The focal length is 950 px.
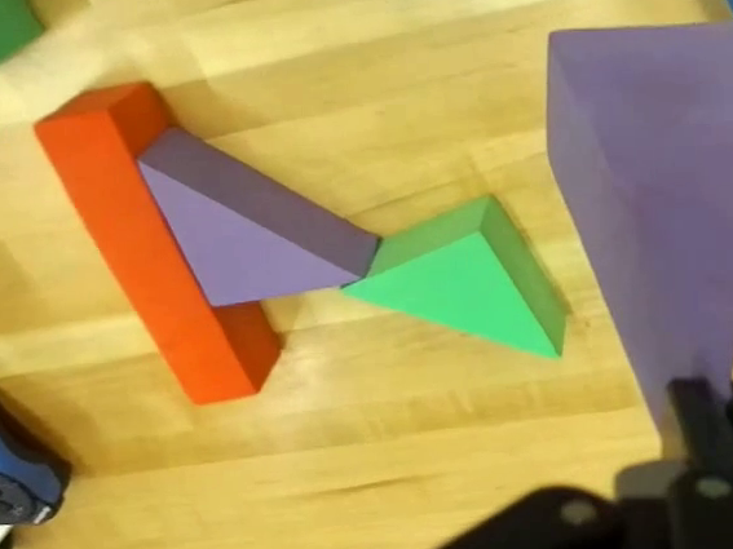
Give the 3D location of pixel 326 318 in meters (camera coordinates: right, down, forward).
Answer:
(-0.019, 0.022, 0.482)

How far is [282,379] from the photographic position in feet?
1.68

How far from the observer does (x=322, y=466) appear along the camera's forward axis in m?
0.54

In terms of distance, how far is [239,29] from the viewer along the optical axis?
41.6cm

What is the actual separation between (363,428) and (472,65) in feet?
0.70

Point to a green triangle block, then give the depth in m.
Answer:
(460, 280), 0.407 m

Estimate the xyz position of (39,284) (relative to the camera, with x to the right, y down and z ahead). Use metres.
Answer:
(-0.160, 0.007, 0.517)

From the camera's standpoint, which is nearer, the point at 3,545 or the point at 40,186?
the point at 40,186

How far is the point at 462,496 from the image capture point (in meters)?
0.53

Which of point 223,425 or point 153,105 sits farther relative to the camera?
point 223,425

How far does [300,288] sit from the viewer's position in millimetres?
430

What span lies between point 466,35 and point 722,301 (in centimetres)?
25.5

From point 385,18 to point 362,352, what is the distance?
170 mm

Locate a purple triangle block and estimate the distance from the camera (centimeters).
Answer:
(254, 225), 42.0 centimeters

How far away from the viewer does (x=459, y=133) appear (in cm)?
41.3

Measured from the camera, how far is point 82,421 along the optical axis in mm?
561

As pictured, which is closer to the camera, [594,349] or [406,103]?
[406,103]

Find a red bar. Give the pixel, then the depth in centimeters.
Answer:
(150, 239), 43.6 centimeters

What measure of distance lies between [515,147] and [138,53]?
0.16 metres

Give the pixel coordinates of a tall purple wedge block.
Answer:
(666, 175)

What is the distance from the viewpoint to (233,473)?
55.7cm
